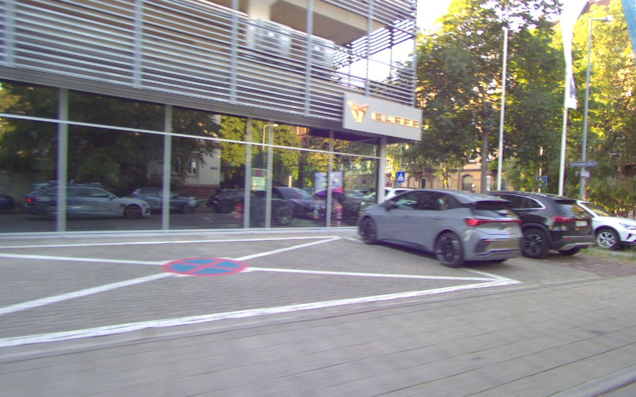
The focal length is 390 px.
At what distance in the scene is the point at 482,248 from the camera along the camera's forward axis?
24.7ft

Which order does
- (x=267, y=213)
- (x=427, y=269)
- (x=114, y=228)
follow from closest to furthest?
(x=427, y=269) < (x=114, y=228) < (x=267, y=213)

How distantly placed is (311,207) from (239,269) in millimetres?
7693

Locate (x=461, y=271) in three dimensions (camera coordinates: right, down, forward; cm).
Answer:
(274, 134, 728)

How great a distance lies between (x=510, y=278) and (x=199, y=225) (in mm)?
7486

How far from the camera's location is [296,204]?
14213 mm

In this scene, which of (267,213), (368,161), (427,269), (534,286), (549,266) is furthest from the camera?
(368,161)

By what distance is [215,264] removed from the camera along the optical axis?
22.5 feet

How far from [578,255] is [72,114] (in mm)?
12371

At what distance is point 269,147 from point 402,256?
5.10 m

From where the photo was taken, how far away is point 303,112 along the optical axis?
1105 centimetres

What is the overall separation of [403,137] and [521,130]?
522cm

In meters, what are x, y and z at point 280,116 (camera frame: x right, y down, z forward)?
(-1.07, -2.27, 11.53)

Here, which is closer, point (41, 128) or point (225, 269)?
point (225, 269)

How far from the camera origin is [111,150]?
917 inches

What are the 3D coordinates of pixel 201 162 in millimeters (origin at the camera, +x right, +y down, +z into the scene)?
(-9920, -2937, 34417)

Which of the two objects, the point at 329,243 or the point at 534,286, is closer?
the point at 534,286

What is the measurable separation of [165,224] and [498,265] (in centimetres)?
785

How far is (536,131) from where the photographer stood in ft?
46.7

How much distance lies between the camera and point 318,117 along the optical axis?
480 inches

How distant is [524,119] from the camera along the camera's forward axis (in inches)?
569

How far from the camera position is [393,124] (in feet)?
41.0
